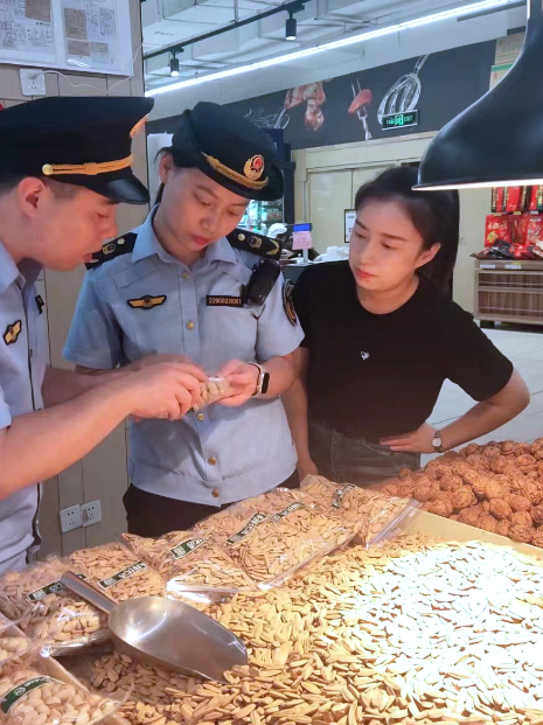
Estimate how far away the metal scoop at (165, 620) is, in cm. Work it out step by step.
Endpoints: (65, 587), (246, 648)
Physical span ~ 29.1 cm
Span in the image = sqrt((246 - 65)**2 + (648 - 587)**2) = 191 px
Focal length ~ 720 px
Depth = focal length * physical span / span in the image = 720 * 29.1 / 191 = 109.7 cm
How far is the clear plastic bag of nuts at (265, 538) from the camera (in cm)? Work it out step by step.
Endpoints: (194, 531), (357, 527)
Physical span ~ 32.8 cm
Span in the image = sqrt((357 - 194)**2 + (531 - 527)**2) = 163 px
Depth = focal length * physical span / span in the image = 720 * 32.8 / 163 = 144.9 cm
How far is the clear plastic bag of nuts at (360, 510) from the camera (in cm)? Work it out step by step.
Endpoints: (299, 488), (408, 516)
Physical span ~ 24.8 cm
Span in the image = sqrt((408 - 299)**2 + (516 - 488)**2) = 113 px
Depth = focal length * physical span / span in the image = 720 * 24.8 / 113 = 158.0 cm
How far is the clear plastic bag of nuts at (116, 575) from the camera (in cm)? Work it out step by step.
Endpoints: (67, 556), (163, 593)
Physical span ~ 17.8 cm
Span in the image = sqrt((163 - 67)**2 + (593 - 556)**2) = 103 px
Depth = focal length * physical span / span in the image = 720 * 17.8 / 103 = 124.4 cm
